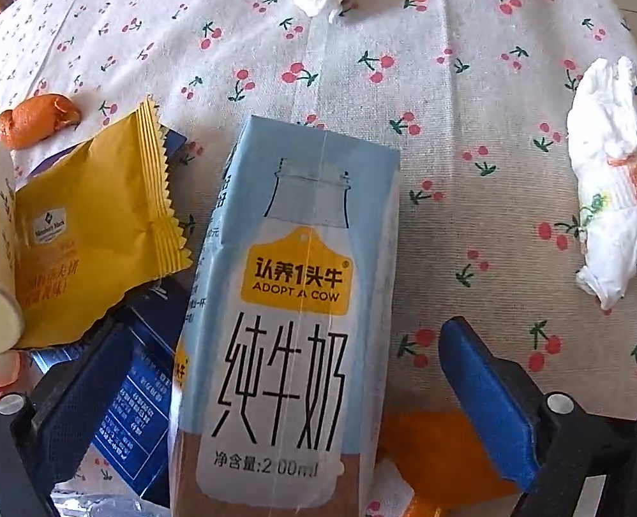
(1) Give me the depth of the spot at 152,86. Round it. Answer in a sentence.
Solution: It's roughly 7 inches from the lens.
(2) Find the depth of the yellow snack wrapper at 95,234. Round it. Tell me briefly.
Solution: Close to 4 inches.
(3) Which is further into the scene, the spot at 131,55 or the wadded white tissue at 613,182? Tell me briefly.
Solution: Probably the spot at 131,55.
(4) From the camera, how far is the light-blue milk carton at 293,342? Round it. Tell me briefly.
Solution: 4 inches, roughly.
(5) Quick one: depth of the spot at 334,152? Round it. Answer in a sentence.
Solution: It's 4 inches away.
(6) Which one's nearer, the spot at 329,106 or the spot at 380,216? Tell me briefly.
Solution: The spot at 380,216, it seems.
